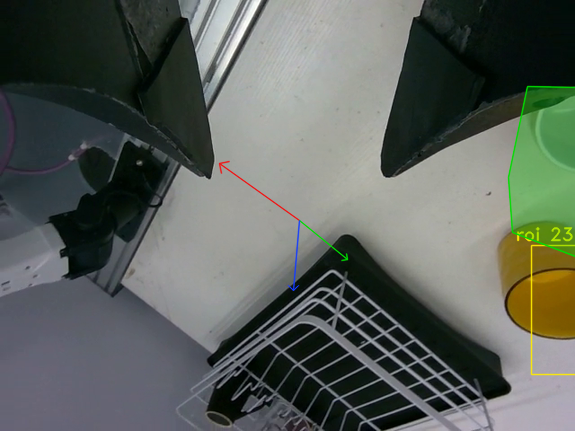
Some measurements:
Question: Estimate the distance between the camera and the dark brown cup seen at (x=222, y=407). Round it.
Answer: ~22 in

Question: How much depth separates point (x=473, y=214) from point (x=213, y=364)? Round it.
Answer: ~11 in

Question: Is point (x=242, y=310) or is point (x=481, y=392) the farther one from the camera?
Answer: point (x=242, y=310)

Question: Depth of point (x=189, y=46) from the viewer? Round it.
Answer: ~4 in

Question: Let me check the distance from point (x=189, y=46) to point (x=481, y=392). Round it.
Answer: ~21 in

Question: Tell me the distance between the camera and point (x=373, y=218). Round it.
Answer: ~17 in

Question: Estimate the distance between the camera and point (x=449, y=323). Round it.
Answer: ~19 in

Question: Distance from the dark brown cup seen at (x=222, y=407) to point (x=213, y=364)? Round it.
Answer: ~4 in

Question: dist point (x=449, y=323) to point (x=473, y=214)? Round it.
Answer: ~7 in

